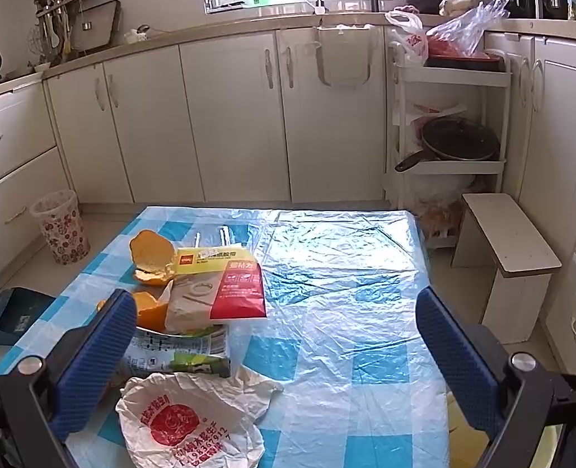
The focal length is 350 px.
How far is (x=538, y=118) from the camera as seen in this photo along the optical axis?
68.1 cm

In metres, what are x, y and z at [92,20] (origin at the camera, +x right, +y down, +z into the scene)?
(-1.072, -1.137, 1.388)

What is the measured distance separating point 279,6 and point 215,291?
5.155 ft

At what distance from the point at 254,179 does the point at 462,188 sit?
2.518 feet

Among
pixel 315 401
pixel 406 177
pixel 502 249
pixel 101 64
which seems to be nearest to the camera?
pixel 315 401

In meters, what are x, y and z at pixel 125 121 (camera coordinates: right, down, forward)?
(-0.674, -0.453, 1.261)

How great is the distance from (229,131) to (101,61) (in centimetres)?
63.4

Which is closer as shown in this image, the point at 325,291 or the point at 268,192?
the point at 325,291

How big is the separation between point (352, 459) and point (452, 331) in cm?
21.0

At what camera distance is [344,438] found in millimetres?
250

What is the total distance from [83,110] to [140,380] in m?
1.41

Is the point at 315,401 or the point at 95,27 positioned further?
the point at 95,27

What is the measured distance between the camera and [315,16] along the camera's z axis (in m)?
0.96

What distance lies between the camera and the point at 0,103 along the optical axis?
3.130 feet

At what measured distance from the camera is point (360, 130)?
1.15 meters

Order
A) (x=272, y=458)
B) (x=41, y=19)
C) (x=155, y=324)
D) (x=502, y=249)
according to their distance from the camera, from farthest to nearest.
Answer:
(x=41, y=19) → (x=502, y=249) → (x=155, y=324) → (x=272, y=458)

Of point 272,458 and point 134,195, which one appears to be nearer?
point 272,458

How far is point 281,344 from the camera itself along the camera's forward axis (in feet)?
1.16

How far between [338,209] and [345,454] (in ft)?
3.74

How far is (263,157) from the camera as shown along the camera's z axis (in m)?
1.26

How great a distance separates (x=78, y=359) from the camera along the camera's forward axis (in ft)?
0.24

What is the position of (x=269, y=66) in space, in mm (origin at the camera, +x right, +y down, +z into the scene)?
(-61, -568, 1076)

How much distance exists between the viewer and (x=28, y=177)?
1.18 m
